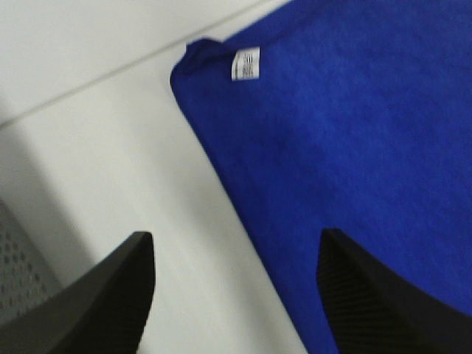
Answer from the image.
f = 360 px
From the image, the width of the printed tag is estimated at 0.024 m.
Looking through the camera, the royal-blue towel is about 0.330 m away.
